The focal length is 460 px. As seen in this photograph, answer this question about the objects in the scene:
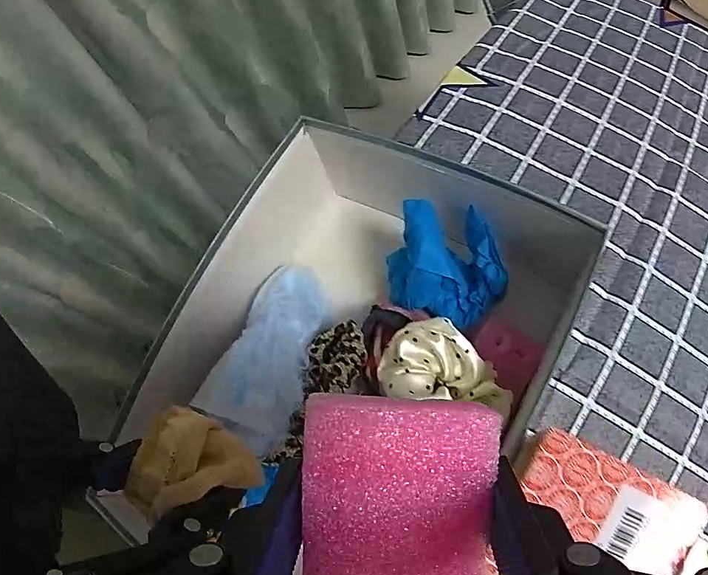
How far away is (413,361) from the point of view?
0.248 m

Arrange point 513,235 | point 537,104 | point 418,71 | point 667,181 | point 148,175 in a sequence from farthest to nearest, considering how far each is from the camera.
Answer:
point 418,71, point 148,175, point 537,104, point 667,181, point 513,235

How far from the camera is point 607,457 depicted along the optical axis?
13.4cm

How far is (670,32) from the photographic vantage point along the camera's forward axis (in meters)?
0.362

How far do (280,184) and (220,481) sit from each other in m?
0.195

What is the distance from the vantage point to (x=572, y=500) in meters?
0.131

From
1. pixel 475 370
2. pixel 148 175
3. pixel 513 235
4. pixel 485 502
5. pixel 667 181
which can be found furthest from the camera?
pixel 148 175

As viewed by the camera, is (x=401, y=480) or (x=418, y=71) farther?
(x=418, y=71)

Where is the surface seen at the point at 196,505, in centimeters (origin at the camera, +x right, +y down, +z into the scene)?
(-6.7, 8.7, 16.3)

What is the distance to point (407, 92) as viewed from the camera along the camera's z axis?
44.57 inches

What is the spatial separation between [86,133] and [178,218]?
11.90 inches

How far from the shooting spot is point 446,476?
0.312ft

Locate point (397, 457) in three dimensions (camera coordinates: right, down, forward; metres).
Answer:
(0.010, 0.038, 0.097)

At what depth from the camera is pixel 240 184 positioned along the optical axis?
0.894m

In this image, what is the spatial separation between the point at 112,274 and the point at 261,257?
2.045ft

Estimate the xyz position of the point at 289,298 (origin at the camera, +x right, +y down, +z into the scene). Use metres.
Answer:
(-0.043, 0.007, 0.296)

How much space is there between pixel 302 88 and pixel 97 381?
2.455 ft

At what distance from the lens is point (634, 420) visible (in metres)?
0.258

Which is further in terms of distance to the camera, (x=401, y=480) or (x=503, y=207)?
(x=503, y=207)

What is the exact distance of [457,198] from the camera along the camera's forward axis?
0.914ft

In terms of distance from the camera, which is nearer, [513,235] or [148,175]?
[513,235]

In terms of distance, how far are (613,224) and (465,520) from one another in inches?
11.78

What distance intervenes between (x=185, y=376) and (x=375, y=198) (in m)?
0.188
